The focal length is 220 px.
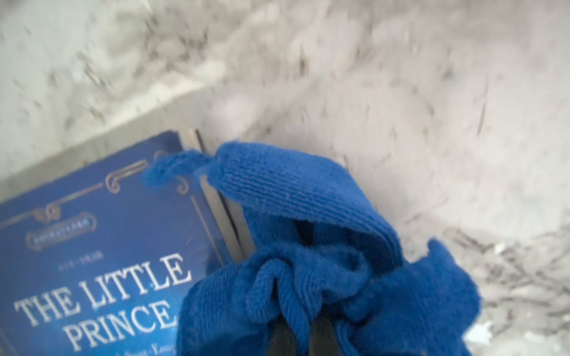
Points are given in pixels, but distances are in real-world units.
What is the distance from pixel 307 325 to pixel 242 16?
0.106m

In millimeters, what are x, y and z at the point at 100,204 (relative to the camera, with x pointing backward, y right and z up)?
(-101, -81, -11)

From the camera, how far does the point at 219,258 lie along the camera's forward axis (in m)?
0.098

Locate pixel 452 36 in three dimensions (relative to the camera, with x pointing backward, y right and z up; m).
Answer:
(-0.081, 0.063, 0.050)

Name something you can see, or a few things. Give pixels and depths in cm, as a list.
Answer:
- book (97, 260): 10.6 cm

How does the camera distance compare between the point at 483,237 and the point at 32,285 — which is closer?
the point at 483,237

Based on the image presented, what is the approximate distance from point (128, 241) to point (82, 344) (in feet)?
0.221

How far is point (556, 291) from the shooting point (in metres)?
0.094

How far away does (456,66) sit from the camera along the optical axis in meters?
0.083

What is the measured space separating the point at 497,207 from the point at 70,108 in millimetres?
194

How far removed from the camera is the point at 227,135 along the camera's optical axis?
0.099m

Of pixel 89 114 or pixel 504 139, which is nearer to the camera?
pixel 504 139

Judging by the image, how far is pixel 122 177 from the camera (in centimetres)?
9.8

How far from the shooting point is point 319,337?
0.061 m

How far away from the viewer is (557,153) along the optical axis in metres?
0.084

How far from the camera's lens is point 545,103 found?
0.081 m

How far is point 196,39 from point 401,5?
0.081 metres
